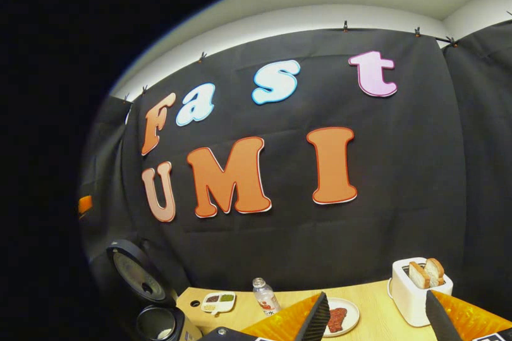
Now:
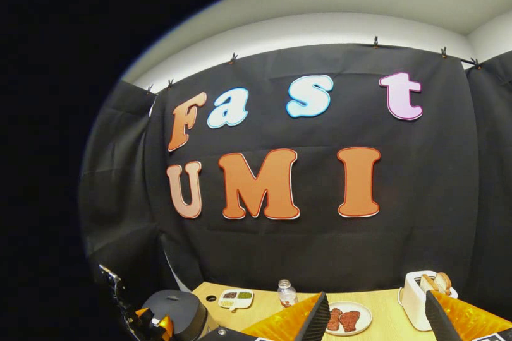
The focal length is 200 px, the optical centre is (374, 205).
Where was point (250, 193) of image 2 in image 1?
[220, 188]
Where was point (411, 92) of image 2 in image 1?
[384, 69]
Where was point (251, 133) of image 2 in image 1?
[218, 126]
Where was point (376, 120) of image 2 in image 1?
[347, 99]
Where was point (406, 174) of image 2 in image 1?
[383, 154]
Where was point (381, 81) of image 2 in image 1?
[351, 60]
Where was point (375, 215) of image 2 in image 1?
[353, 200]
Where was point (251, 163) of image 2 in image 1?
[218, 156]
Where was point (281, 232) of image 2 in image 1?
[256, 226]
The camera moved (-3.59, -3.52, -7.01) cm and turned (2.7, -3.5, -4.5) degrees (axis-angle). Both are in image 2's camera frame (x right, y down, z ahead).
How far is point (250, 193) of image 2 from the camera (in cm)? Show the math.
Same point in image 1: (220, 188)
Lens distortion: too large to triangulate
Estimated depth ≈ 70.4 cm
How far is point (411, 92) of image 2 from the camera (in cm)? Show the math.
Same point in image 1: (384, 69)
Lens distortion: too large to triangulate
Estimated depth ≈ 74.5 cm
